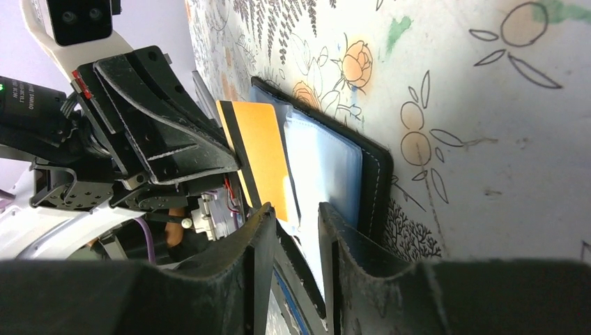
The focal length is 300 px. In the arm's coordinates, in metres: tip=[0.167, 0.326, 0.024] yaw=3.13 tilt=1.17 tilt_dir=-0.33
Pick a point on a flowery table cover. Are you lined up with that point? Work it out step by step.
Flowery table cover: pixel (452, 77)
Spot straight below the gripper: (331, 197)
Offset right in the image ≈ 0.052 m
Offset up in the image ≈ 0.076 m
Image right, in the arm's axes = (cos(yaw), sin(yaw)) = (cos(3.13), sin(3.13)) = (-1.000, 0.012)
Image up, in the arm's axes = (-sin(yaw), cos(yaw)) = (-0.012, -1.000)
Move = offset right · image right + offset up · image up = 0.052 · (-1.000, 0.012) + 0.076 · (-0.012, -1.000) = (-0.053, -0.075) m
Goal = tip + move = (0.167, 0.326) + (-0.053, -0.075) = (0.114, 0.251) m
Length of the move = √((-0.053)² + (-0.075)²) = 0.092 m
Lined up (within 0.02 m)? 0.092 ≥ 0.02, so no
